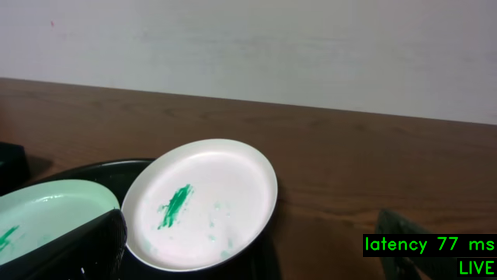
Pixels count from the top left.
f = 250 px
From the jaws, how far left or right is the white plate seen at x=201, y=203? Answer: 5.4 cm left
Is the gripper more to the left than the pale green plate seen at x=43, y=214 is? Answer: no
